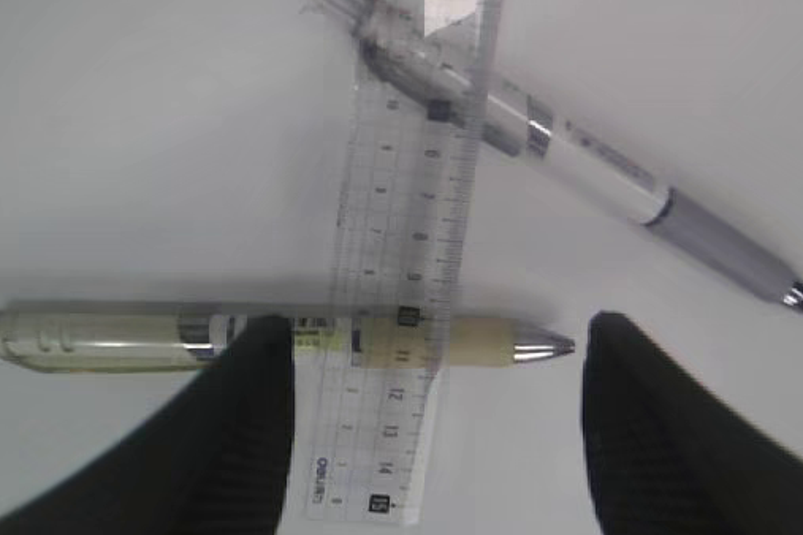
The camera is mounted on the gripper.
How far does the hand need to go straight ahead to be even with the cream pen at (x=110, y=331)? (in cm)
5.4 centimetres
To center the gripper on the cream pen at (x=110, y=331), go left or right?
Left
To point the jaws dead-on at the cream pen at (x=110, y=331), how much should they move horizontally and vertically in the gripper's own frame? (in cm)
Left 7.6 centimetres, down 2.8 centimetres
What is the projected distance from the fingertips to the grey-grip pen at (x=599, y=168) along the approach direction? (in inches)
2.6 inches
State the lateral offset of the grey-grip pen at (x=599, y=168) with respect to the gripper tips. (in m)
Right 0.037 metres
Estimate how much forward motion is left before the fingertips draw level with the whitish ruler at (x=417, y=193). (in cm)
6.7 centimetres
